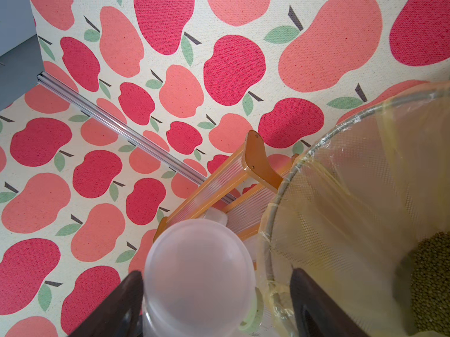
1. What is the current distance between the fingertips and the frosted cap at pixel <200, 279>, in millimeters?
Distance is 13 mm.
